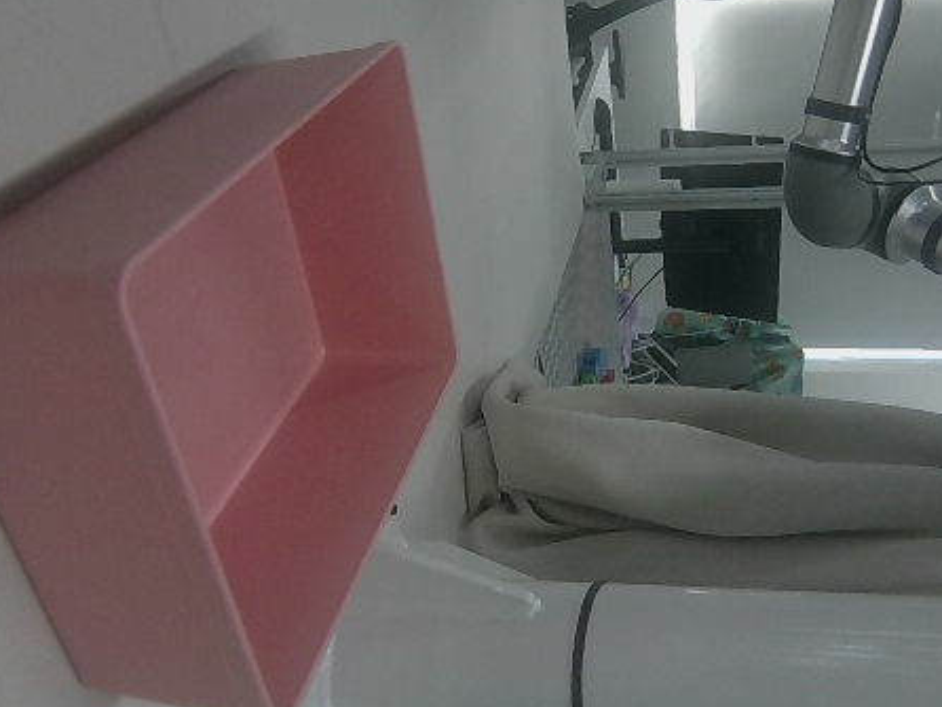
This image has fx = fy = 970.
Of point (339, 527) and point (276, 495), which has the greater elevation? point (339, 527)
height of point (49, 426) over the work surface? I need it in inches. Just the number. 1.9
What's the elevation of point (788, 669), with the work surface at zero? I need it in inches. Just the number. 13.2
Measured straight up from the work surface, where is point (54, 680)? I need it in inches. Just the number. 0.0
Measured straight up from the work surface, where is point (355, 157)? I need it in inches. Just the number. 2.3
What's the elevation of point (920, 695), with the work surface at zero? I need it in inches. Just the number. 16.3
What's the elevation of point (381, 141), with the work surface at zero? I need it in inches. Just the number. 3.1
